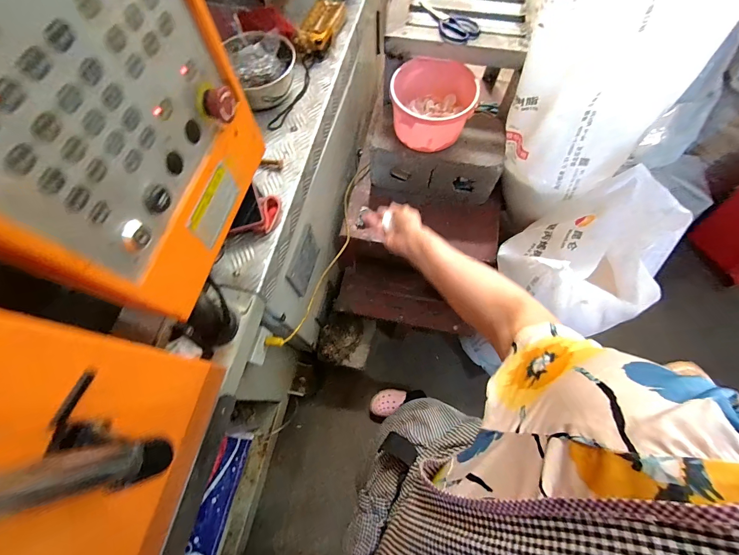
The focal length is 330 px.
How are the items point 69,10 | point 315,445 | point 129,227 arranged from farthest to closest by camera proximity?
1. point 315,445
2. point 129,227
3. point 69,10

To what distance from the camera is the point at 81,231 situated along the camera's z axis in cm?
26.6

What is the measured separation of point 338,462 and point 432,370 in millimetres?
510

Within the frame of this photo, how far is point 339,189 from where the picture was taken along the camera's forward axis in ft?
3.36

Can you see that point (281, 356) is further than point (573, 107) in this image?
Yes

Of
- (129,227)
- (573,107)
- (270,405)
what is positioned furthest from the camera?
(270,405)

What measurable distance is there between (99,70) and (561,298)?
805mm

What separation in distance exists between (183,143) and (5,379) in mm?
255

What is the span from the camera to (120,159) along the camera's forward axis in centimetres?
28.7

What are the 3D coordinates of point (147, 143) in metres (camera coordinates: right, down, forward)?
(-0.209, -0.126, 0.309)

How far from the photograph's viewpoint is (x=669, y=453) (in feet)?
0.46

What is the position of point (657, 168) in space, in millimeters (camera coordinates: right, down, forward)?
(1207, -455, 1363)

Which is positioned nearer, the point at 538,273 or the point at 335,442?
the point at 538,273

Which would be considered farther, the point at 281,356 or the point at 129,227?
the point at 281,356

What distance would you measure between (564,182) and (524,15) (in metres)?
0.42

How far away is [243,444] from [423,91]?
3.840 feet

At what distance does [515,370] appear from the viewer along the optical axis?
290 mm

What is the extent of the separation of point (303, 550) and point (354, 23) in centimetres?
164.3

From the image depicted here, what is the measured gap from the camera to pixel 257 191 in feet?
2.13

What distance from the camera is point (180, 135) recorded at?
0.34m

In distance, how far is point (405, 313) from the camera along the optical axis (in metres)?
1.18

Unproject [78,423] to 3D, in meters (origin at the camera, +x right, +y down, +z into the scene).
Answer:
(-0.216, 0.109, 0.243)

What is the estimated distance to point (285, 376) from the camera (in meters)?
1.19
